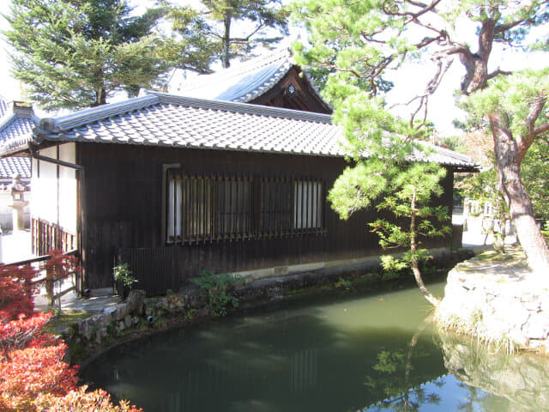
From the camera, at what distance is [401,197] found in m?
7.56

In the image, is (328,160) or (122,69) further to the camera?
(122,69)

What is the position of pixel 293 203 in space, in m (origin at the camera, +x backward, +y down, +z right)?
(-9.55, -0.05, 0.46)

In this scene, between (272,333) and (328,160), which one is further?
(328,160)

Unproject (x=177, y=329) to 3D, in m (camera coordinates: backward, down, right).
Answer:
(-7.13, 2.21, -1.73)

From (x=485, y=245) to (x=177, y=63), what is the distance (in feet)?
65.2

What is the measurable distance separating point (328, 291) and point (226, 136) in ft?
15.1

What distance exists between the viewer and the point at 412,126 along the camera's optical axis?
732cm

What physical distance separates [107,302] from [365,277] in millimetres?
6782

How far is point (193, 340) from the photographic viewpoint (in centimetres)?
675

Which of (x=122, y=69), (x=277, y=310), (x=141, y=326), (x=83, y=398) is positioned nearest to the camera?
(x=83, y=398)

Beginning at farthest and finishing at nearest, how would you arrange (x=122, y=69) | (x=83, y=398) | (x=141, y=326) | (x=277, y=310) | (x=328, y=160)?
(x=122, y=69)
(x=328, y=160)
(x=277, y=310)
(x=141, y=326)
(x=83, y=398)

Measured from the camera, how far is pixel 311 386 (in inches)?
218

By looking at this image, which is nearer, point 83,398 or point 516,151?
point 83,398

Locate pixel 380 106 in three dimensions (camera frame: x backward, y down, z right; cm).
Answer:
(-698, -174, 186)

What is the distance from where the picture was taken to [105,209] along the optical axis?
712 cm

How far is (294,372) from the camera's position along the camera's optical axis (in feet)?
19.4

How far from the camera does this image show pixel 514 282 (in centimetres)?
712

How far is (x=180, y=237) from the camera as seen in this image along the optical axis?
26.0 feet

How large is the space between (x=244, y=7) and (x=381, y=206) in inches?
797

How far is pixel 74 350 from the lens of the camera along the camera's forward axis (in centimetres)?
549

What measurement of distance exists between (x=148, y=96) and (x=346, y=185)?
5092 mm

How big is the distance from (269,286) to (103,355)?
3.91 meters
